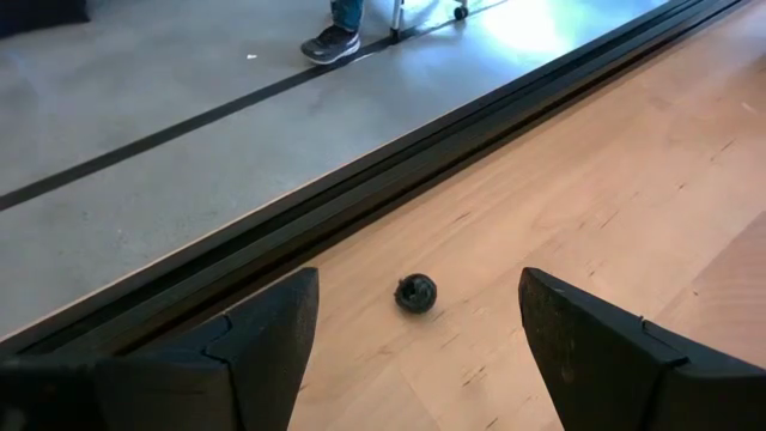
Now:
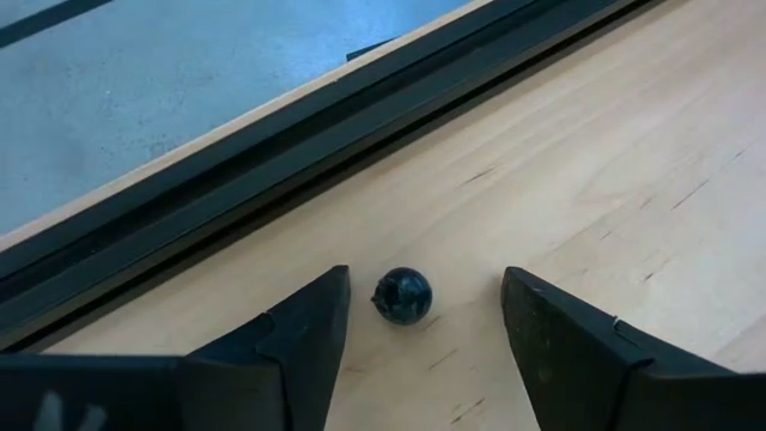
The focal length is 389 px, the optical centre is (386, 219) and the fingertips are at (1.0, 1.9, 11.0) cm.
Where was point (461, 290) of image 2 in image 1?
[459, 293]
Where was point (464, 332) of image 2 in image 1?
[465, 320]
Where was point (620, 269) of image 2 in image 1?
[571, 270]
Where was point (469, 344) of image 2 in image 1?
[469, 328]
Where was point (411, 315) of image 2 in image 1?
[423, 304]
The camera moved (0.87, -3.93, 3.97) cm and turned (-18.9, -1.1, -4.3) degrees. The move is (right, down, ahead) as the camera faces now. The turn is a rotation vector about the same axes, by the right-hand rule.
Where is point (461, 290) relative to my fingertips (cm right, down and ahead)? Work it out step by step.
In image 1: (459, 293)
Lens distortion: small
Corrected for the turn = (459, 293) rotated by (18.9, 1.1, 4.3) degrees = (465, 169)
Disparity in y = 169 - 290 = -121 px
Pixels from centre = 169 - 219 = -50 px
Depth = (focal length * move down - pixels from centre * move ahead) / disparity = (389 * (-3.93) - (-50) * 3.97) / (-121) = (-1528.77 - (-198.5)) / (-121) = -1330.27 / (-121) = 11.0 cm
Right of the camera = (x - centre x) * depth / focal length = (461 - 386) * 11.0 / 389 = 2.1 cm
Down from the camera = (y - centre y) * depth / focal length = (290 - 219) * 11.0 / 389 = 2.0 cm
From the fingertips = (right, down, depth) - fingertips = (2.1, 2.0, 11.0) - (1.0, 1.9, 11.0) = (1.1, 0.1, 0.0) cm
Between the fingers? yes
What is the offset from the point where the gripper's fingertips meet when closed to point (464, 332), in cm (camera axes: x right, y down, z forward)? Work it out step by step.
In image 1: (465, 320)
Lens distortion: small
Corrected for the turn = (465, 320) rotated by (18.9, 1.1, 4.3) degrees = (467, 195)
Disparity in y = 195 - 332 = -137 px
Pixels from centre = 195 - 219 = -24 px
Depth = (focal length * move down - pixels from centre * move ahead) / disparity = (389 * (-3.93) - (-24) * 3.97) / (-137) = (-1528.77 - (-95.28)) / (-137) = -1433.49 / (-137) = 10.5 cm
Right of the camera = (x - centre x) * depth / focal length = (464 - 386) * 10.5 / 389 = 2.1 cm
Down from the camera = (y - centre y) * depth / focal length = (332 - 219) * 10.5 / 389 = 3.1 cm
From the fingertips = (right, down, depth) - fingertips = (2.1, 3.1, 10.5) - (1.0, 1.9, 11.0) = (1.1, 1.2, -0.5) cm
Between the fingers? yes
